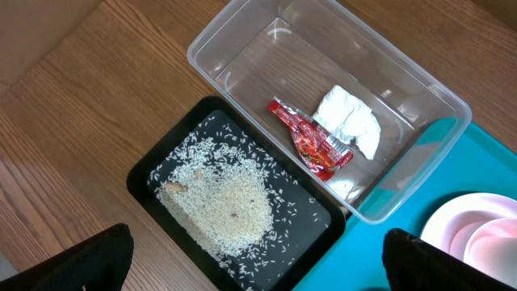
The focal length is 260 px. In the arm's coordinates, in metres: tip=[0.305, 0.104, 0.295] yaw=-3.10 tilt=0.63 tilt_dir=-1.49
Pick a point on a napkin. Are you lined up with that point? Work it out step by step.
Napkin: at (349, 121)
Spot straight below the gripper: (264, 203)
Offset right in the picture ≈ 0.120 m
Offset up in the picture ≈ 0.115 m
Picture right, in the arm's axes = (cos(yaw), sin(yaw)) = (cos(-3.10), sin(-3.10)) = (-0.999, -0.042)
Picture up, in the arm's axes = (-sin(yaw), cos(yaw)) = (0.042, -0.999)
Move = offset right × picture right + offset up × picture up = 0.120 × (-0.999, -0.042) + 0.115 × (0.042, -0.999) = (-0.115, -0.120) m
Target = tip + move = (0.305, 0.104) + (-0.115, -0.120) = (0.190, -0.016) m
Distance to move = √((-0.115)² + (-0.120)²) = 0.166 m
Lined up (within 0.02 m)? 0.166 ≥ 0.02, so no
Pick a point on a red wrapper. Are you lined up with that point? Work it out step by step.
Red wrapper: at (311, 139)
Spot straight below the gripper: (264, 203)
Offset right in the picture ≈ 0.065 m
Offset up in the picture ≈ 0.089 m
Picture right, in the arm's axes = (cos(yaw), sin(yaw)) = (cos(-3.10), sin(-3.10)) = (-0.999, -0.042)
Picture up, in the arm's axes = (-sin(yaw), cos(yaw)) = (0.042, -0.999)
Move = offset right × picture right + offset up × picture up = 0.065 × (-0.999, -0.042) + 0.089 × (0.042, -0.999) = (-0.061, -0.092) m
Target = tip + move = (0.305, 0.104) + (-0.061, -0.092) = (0.244, 0.012) m
Distance to move = √((-0.061)² + (-0.092)²) = 0.110 m
Lined up (within 0.02 m)? 0.110 ≥ 0.02, so no
